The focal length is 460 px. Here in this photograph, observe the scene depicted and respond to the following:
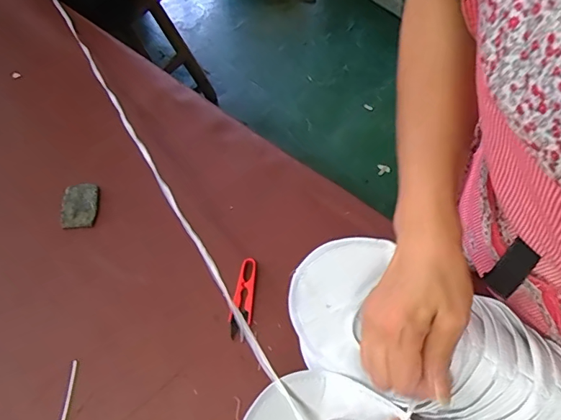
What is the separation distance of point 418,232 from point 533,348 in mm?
156

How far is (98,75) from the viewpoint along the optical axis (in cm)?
73.3

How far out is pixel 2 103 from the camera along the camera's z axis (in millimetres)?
768

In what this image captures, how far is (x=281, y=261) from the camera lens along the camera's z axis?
0.61 m

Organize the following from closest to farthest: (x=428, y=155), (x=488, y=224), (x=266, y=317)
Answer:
(x=428, y=155) < (x=488, y=224) < (x=266, y=317)

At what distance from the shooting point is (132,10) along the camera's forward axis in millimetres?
1207

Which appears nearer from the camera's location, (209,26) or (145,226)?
(145,226)

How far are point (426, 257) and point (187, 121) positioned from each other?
0.46 metres

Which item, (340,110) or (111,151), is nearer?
(111,151)

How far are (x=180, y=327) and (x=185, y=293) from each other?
46mm

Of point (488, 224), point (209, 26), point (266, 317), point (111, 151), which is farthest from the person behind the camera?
point (209, 26)

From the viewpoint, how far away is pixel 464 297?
0.34 m

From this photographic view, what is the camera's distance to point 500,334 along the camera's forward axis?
15.63 inches

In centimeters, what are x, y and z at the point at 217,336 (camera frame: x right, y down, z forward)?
(-7.7, 15.3, 56.1)

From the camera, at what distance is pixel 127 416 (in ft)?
1.70

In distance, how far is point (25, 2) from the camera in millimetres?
775

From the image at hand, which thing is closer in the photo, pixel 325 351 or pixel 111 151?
pixel 325 351

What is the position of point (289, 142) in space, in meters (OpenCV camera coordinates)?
(0.031, -0.238, 1.635)

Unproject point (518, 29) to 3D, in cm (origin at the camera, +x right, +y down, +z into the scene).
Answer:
(10.5, -7.9, 20.4)

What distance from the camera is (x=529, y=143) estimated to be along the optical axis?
8.48 inches

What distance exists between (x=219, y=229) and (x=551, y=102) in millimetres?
464

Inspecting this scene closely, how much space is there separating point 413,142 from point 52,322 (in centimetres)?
47.8

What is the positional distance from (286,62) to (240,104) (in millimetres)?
266
